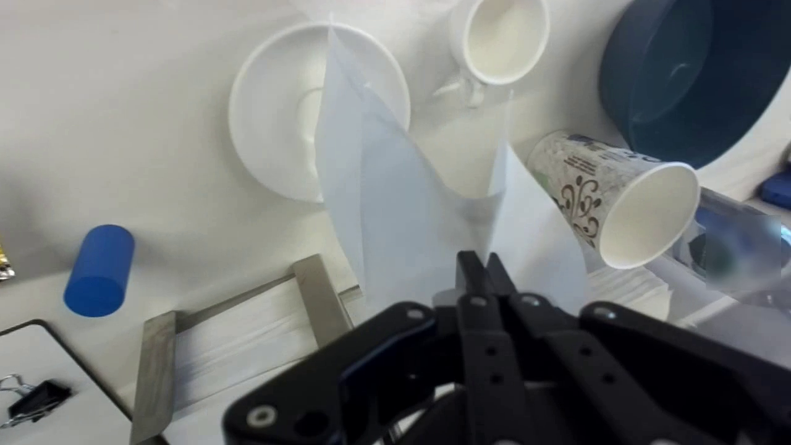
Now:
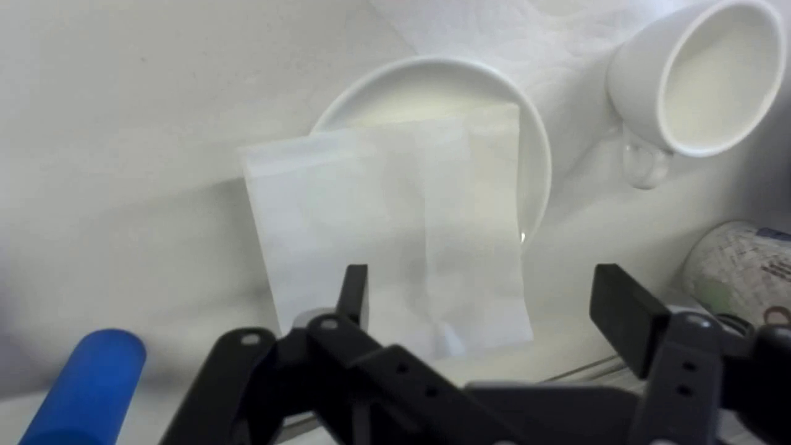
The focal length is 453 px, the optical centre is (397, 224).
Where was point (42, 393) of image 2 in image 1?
[65, 271]
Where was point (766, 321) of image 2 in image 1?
[562, 195]
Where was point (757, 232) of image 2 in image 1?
[568, 137]
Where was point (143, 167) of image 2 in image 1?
[122, 107]
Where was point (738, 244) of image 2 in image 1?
[554, 146]
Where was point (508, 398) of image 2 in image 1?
on the gripper
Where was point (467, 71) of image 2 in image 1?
[341, 32]
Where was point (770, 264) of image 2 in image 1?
[568, 158]
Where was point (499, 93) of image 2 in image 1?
[365, 46]
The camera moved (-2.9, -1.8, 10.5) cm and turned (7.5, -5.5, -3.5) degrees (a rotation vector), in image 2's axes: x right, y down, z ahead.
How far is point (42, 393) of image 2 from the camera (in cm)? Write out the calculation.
Match in image 1: (65, 271)
Lens distortion: small
Corrected for the turn = (65, 271) rotated by (-7.5, 5.5, 3.5) degrees = (118, 309)
Disparity in y = 309 - 393 = -84 px
Pixels from centre = 309 - 224 = 85 px
Depth = (focal length * move down - pixels from centre * move ahead) / disparity = (453 * (-1.8) - 85 * 10.5) / (-84) = (-815.4 - 892.5) / (-84) = -1707.9 / (-84) = 20.3 cm
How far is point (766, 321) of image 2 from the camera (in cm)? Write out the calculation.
Match in image 1: (562, 195)
Lens distortion: small
Corrected for the turn = (562, 195) rotated by (-7.5, 5.5, 3.5) degrees = (613, 266)
Disparity in x = 613 - 766 = -153 px
Pixels from centre = 613 - 397 = 216 px
Depth = (focal length * move right - pixels from centre * move ahead) / disparity = (453 * (-2.9) - 216 * 10.5) / (-153) = (-1313.7 - 2268) / (-153) = -3581.7 / (-153) = 23.4 cm
